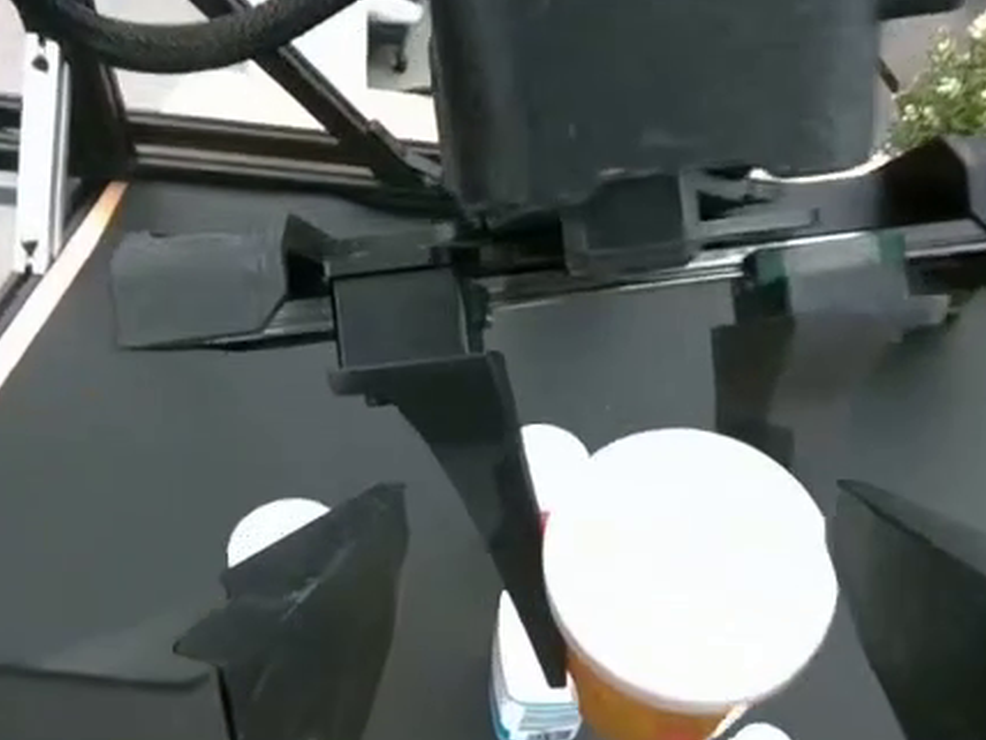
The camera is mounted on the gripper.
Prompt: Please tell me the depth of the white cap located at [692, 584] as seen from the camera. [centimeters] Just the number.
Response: 11.1

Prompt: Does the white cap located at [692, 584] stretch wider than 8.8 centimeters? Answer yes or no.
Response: No.

